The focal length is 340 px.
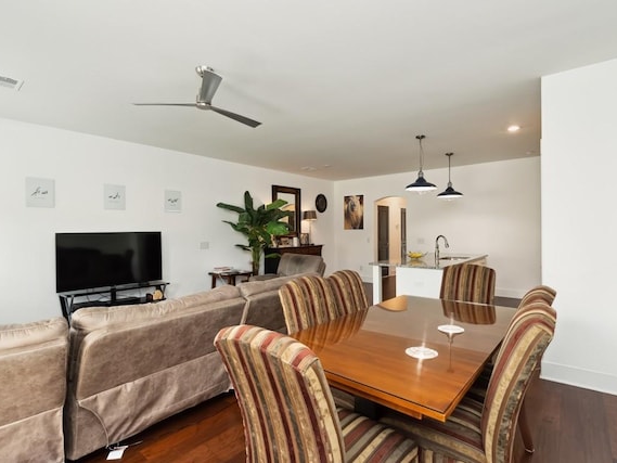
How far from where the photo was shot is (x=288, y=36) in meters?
2.20

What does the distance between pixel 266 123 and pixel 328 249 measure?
4.79m

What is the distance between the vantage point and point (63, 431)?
1.83 m

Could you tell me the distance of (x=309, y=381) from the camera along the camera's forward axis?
92cm

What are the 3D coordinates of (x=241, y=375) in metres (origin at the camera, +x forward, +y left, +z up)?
(1.13, 0.22, -0.48)

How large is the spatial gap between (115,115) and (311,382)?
392cm

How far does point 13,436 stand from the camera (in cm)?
164

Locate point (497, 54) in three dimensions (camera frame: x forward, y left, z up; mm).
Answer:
(2448, -1400, 1309)

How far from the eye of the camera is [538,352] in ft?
3.80

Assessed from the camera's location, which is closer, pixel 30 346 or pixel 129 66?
pixel 30 346

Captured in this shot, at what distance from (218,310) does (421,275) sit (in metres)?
2.67

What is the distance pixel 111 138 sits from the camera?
15.4 feet

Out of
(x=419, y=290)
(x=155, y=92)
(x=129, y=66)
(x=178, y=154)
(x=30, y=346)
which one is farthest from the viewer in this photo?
(x=178, y=154)

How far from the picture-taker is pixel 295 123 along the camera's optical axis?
13.1ft

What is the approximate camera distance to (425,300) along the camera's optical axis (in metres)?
2.64

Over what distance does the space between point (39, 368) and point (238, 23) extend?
2.15 metres

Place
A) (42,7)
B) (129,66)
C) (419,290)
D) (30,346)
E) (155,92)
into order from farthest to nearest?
1. (419,290)
2. (155,92)
3. (129,66)
4. (42,7)
5. (30,346)

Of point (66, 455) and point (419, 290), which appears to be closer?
point (66, 455)

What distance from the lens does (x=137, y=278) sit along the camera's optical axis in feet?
15.8

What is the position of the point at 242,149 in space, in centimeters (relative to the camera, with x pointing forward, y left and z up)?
(525, 102, 128)

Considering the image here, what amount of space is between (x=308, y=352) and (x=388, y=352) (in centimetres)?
76

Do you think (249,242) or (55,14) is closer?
(55,14)

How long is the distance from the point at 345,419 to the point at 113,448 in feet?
5.21
